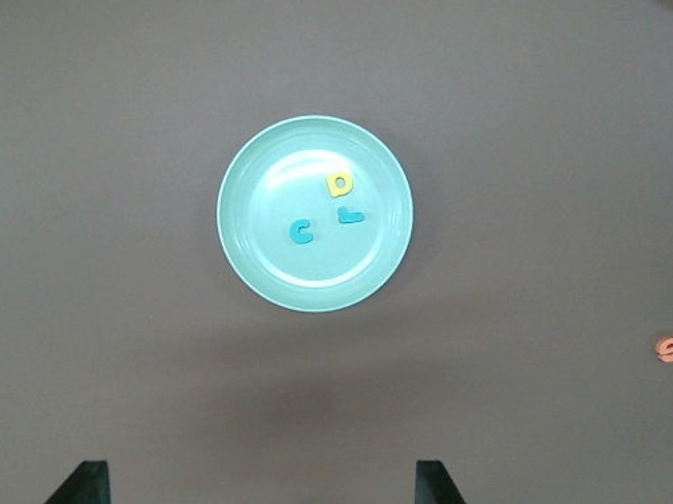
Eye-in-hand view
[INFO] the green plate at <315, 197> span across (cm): 19.8
